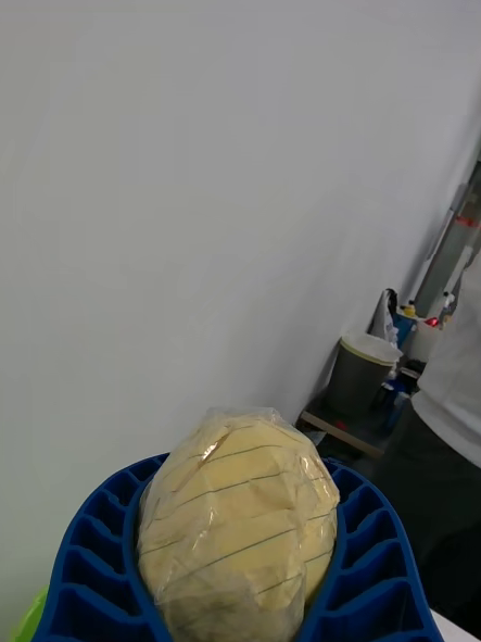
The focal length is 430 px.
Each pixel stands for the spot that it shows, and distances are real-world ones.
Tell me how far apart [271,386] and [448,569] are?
615 mm

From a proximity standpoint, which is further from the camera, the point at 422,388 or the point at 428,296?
the point at 428,296

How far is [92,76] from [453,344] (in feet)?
3.00

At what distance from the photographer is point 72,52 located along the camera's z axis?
0.25 m

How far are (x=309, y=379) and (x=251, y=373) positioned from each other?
578 millimetres

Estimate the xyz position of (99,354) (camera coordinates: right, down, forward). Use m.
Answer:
(-0.125, 0.030, 0.378)

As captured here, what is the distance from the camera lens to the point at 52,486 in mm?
390

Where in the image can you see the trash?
(238, 532)

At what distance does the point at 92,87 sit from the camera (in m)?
0.27

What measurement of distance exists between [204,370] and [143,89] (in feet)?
1.23

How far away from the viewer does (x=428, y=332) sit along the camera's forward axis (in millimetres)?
2340

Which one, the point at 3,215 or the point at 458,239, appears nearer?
the point at 3,215

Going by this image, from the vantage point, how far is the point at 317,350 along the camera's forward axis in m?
1.25

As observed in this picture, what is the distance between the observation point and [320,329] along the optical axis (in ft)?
3.85

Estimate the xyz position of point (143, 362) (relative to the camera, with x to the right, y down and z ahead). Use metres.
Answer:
(-0.101, 0.043, 0.448)

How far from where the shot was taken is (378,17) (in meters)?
0.63

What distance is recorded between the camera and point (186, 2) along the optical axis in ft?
1.01

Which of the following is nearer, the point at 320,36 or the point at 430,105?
the point at 320,36
